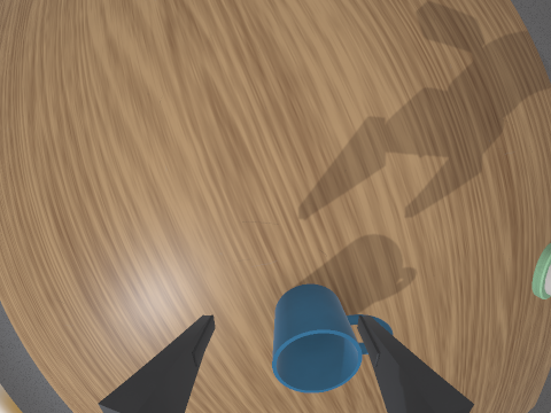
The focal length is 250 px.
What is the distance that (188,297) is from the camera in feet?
0.763

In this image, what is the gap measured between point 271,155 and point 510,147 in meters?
0.286

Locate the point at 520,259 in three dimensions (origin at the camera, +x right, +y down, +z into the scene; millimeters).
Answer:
(329, 73, 218)

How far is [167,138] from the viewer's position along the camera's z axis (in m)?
0.215

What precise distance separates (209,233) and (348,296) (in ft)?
0.477

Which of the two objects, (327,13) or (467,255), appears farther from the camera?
(467,255)

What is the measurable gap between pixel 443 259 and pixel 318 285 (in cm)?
13.8

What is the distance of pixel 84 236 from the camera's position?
0.230m

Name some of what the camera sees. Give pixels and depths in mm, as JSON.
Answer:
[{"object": "mug", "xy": [315, 352], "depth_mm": 207}]

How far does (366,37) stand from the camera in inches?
7.75

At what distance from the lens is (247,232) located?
22.3cm

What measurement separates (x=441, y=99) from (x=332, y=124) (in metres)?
0.125

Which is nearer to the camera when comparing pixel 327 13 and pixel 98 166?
pixel 327 13

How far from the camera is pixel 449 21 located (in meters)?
0.187

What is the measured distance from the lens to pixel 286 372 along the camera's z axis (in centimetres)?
17.1

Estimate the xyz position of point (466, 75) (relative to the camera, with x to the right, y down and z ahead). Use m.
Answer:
(0.211, -0.148, 0.195)

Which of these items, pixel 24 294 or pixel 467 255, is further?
pixel 24 294

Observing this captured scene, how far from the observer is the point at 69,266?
0.236 m
